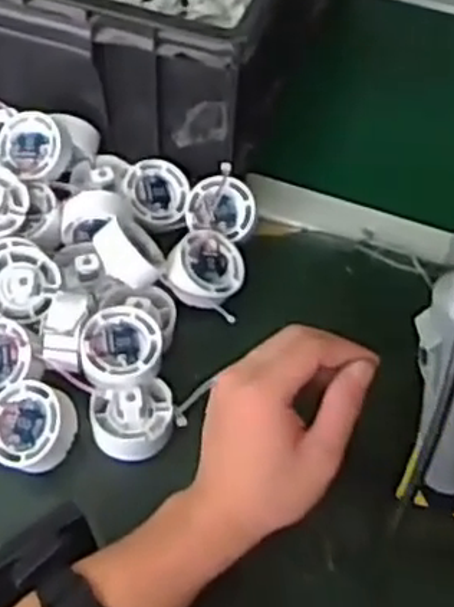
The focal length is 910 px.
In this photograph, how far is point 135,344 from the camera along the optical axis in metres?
0.612

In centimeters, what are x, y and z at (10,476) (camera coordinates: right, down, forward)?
(-14.2, 11.3, 60.7)

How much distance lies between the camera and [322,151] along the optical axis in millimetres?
905

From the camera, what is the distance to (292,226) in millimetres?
734

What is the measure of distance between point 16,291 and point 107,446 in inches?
4.98

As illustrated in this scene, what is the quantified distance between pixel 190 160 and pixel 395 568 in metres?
0.336

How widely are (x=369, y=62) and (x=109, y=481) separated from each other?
530 mm

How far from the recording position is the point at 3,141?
70.6 cm

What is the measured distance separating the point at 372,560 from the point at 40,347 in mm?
251

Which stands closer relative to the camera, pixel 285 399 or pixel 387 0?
pixel 285 399

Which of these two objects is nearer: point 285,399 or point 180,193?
point 285,399

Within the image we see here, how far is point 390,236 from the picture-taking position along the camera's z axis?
28.40 inches

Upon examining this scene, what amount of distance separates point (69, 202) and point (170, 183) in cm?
8.1

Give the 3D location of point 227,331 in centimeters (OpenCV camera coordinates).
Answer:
(0.0, 1.9, 65.3)

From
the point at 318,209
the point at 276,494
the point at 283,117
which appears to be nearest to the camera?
the point at 276,494

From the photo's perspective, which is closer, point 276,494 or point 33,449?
point 276,494

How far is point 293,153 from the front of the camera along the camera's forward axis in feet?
2.864

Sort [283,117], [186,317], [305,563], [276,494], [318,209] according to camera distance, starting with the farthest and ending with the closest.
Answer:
1. [283,117]
2. [318,209]
3. [186,317]
4. [305,563]
5. [276,494]

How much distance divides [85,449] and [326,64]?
0.489 metres

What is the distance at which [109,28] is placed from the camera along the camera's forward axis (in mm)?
640

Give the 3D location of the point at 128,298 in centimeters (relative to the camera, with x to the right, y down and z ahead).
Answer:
(-7.1, -0.4, 65.3)

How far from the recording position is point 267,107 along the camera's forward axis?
799mm

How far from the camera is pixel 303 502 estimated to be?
1.594 ft
